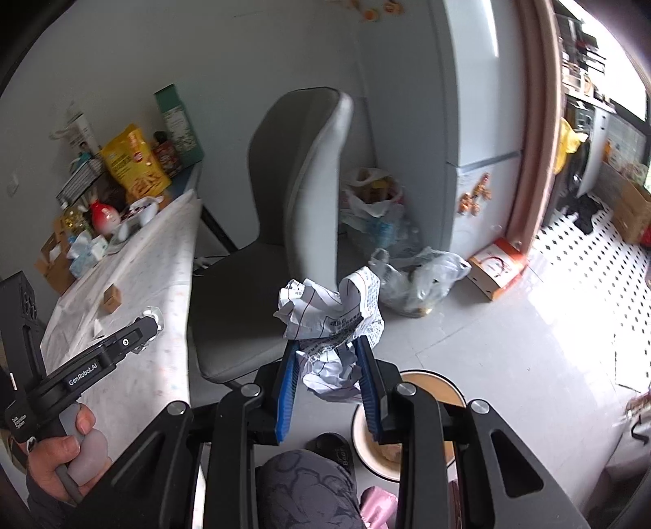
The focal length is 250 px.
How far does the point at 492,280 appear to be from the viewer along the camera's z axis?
89.6 centimetres

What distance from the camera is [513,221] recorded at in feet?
3.052

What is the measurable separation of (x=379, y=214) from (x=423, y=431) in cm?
92.4

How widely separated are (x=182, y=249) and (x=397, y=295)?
783 mm

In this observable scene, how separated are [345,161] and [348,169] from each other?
0.159 feet

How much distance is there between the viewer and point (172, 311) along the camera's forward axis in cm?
30.6

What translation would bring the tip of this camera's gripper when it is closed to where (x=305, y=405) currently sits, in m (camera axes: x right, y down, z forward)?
(-0.078, 0.441, 0.734)

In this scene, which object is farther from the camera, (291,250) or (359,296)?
(291,250)

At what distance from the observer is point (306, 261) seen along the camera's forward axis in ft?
1.364

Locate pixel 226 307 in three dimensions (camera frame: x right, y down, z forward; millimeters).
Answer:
(-286, 83, 681)

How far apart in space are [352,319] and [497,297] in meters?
1.111

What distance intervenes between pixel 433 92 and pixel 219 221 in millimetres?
1013

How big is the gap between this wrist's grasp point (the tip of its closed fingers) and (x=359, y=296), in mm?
34

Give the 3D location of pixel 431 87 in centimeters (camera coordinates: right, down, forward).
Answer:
(31.3, -56.5, 52.5)

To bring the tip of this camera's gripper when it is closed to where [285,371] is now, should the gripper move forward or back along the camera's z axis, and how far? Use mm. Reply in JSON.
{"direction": "back", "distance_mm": 38}

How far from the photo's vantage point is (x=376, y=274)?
0.947 metres

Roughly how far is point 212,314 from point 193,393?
59.0 cm

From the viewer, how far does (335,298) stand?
128 mm

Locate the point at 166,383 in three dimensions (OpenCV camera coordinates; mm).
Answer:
(-189, 123, 233)

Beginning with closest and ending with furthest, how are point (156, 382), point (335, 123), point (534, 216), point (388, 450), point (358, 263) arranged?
point (156, 382)
point (335, 123)
point (388, 450)
point (534, 216)
point (358, 263)

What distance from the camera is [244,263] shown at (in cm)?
78.6

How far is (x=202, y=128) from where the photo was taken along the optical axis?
2.521 ft

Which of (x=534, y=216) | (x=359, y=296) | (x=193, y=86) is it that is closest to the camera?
(x=359, y=296)

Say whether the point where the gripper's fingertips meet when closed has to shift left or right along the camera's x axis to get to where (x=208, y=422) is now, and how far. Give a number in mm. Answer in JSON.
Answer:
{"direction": "left", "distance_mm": 40}

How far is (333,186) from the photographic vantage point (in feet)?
1.348

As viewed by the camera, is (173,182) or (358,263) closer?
(173,182)

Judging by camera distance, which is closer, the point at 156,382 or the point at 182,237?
the point at 156,382
